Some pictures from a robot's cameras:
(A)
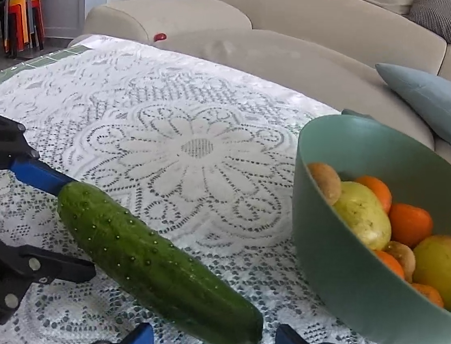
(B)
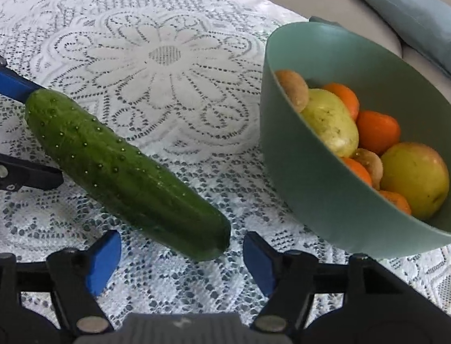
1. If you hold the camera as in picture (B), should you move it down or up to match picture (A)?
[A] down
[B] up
[B]
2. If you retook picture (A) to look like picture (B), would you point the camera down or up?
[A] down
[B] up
[A]
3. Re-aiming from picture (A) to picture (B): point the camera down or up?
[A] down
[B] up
[A]
